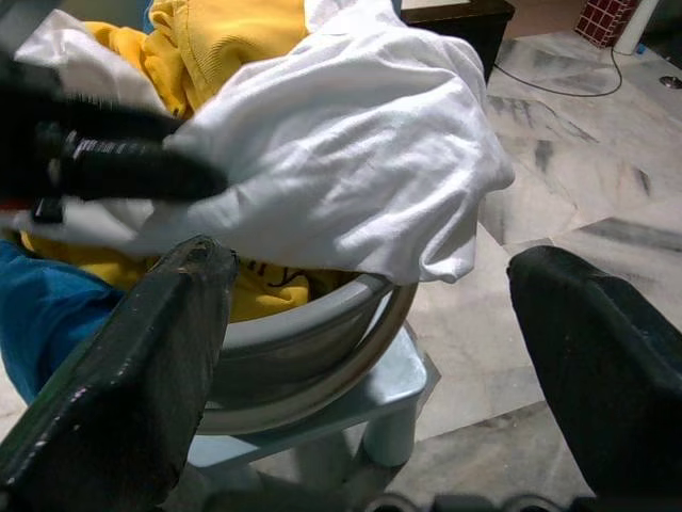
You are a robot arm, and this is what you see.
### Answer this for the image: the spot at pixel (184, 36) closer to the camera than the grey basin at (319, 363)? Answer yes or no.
yes

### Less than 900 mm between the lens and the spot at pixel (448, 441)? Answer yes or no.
yes

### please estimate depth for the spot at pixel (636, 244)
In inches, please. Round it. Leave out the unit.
41

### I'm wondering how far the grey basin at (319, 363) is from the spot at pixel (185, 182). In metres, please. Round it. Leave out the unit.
0.17

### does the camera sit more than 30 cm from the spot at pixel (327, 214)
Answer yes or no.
no

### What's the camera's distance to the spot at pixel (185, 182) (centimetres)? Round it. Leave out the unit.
19

